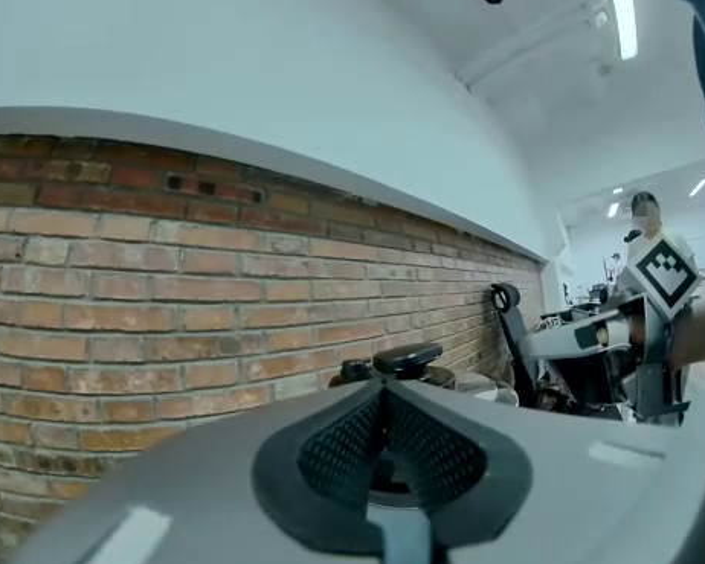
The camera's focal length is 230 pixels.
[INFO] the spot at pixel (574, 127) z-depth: 1678 millimeters
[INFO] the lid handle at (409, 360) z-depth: 248 millimeters
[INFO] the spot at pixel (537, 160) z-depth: 2132 millimeters
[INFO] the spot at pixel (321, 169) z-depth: 524 millimeters
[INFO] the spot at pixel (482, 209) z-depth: 994 millimeters
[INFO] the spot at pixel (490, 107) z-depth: 1708 millimeters
